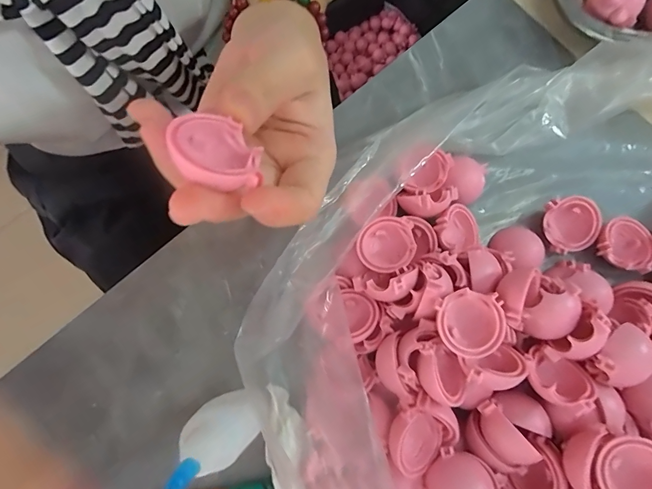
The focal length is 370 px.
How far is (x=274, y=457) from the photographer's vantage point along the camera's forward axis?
0.178m

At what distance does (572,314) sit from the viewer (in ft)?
0.560

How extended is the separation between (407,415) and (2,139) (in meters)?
0.302

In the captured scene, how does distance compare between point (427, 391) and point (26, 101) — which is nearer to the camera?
point (427, 391)

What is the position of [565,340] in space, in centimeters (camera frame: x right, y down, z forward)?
(10.6, 4.3, 16.7)

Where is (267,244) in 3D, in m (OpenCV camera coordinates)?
(-0.034, 0.000, 0.216)

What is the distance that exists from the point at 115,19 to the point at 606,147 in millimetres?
290

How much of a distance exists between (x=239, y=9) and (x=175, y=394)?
9.04 inches

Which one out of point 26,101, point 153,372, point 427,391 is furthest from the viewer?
point 26,101

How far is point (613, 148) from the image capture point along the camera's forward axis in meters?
0.228

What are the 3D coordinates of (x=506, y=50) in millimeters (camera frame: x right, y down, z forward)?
(114, -122, 236)

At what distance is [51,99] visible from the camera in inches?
9.08

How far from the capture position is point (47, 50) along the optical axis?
20.7 cm

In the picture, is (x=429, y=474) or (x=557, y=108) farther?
(x=557, y=108)

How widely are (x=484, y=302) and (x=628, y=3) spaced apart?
20.1cm

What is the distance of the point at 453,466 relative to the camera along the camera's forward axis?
6.63 inches

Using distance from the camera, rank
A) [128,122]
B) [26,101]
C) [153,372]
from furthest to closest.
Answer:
[128,122], [26,101], [153,372]

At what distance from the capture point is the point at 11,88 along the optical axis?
8.51 inches

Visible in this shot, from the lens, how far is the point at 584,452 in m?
0.159

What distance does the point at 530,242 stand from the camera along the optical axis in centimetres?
20.8

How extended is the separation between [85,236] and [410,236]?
33.3 centimetres

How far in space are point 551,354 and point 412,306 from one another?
2.61 inches

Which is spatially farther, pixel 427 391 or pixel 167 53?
pixel 167 53
